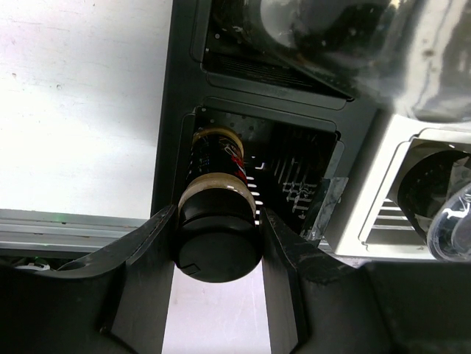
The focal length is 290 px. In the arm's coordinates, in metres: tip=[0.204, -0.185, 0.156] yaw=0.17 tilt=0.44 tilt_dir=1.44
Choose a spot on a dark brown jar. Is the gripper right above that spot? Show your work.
Dark brown jar: at (218, 243)
Going straight down, the gripper lands at: (219, 212)
Error right in the picture ~ -0.003 m
Error up in the picture ~ 0.005 m (measured in the arm's xy plane; from this camera angle, the point appears below the landing spot)
Picture right, in the arm's axes = (cos(yaw), sin(yaw)) = (cos(0.17), sin(0.17)) = (0.986, 0.169)
Picture up, in the arm's axes = (-sin(yaw), cos(yaw)) = (-0.169, 0.986)
Move = error right * picture right + error up * picture up = -0.003 * (0.986, 0.169) + 0.005 * (-0.169, 0.986) = (-0.004, 0.004) m
New position = tip + move = (0.204, -0.185) + (-0.004, 0.004) = (0.200, -0.181) m
Distance to move = sqrt((-0.004)**2 + 0.004**2) = 0.006 m
Lined up (within 0.02 m)? 0.006 < 0.02, so yes
